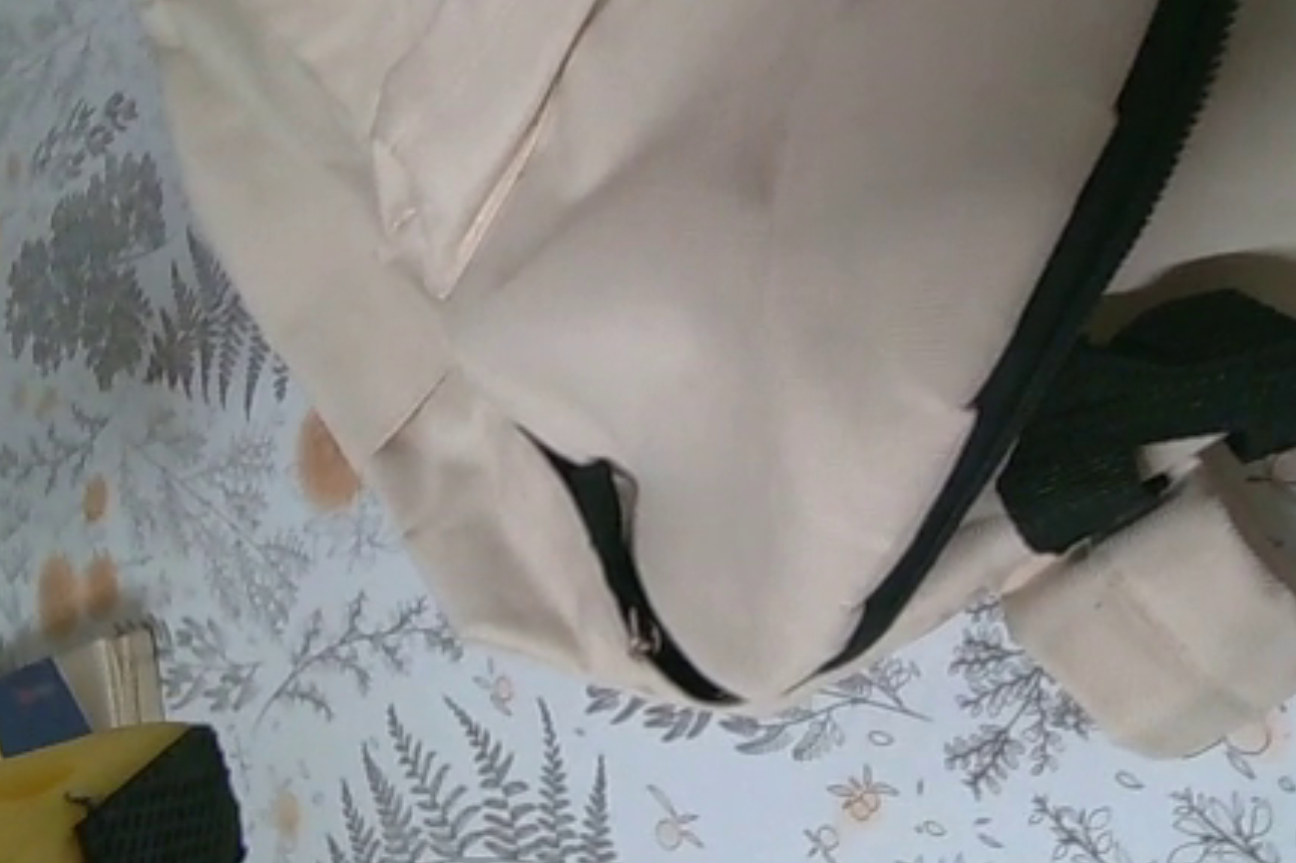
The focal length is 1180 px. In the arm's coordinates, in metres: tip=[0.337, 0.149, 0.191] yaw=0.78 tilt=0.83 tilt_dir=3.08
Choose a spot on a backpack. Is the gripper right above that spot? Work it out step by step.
Backpack: at (723, 97)
Where the gripper would land: (1265, 610)
Gap right in the picture ~ -0.096 m
Gap up in the picture ~ 0.108 m
Picture right, in the arm's axes = (cos(yaw), sin(yaw)) = (cos(0.78), sin(0.78)) = (0.711, 0.703)
Picture up, in the arm's axes = (-sin(yaw), cos(yaw)) = (-0.703, 0.711)
Move = gap right * picture right + gap up * picture up = -0.096 * (0.711, 0.703) + 0.108 * (-0.703, 0.711) = (-0.144, 0.009) m
Target = tip + move = (0.337, 0.149) + (-0.144, 0.009) = (0.193, 0.158) m
Distance to move = sqrt((-0.144)**2 + 0.009**2) = 0.144 m
Lined up (within 0.02 m)? 0.144 >= 0.02, so no
